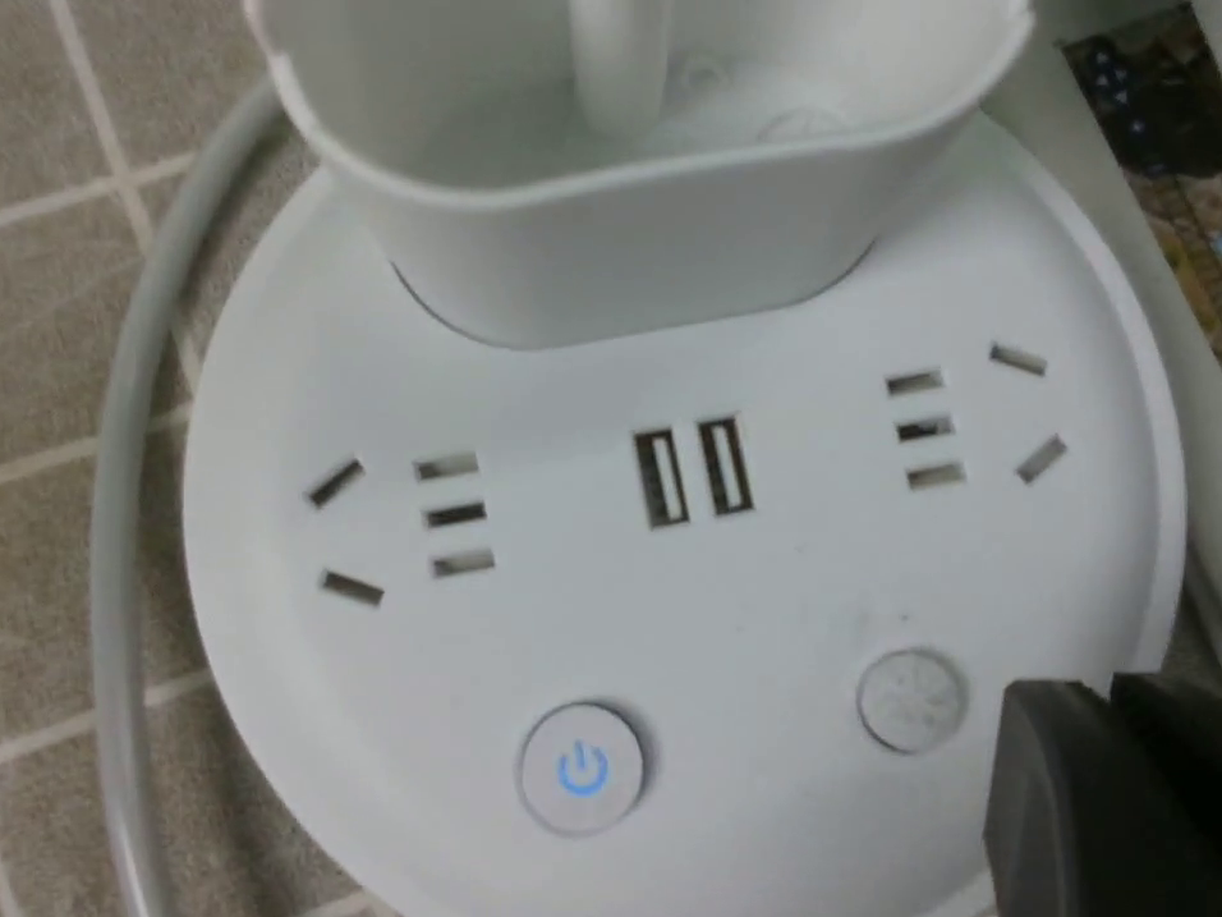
Q1. gripper aperture needed for the plain round button in centimeters? Just the number.
A1. 1.4

Q2. Please determine how far apart the plain round button located at (913, 698) and the blue icon located at (584, 770) are. (in centimeters) Just the number.
A2. 4.2

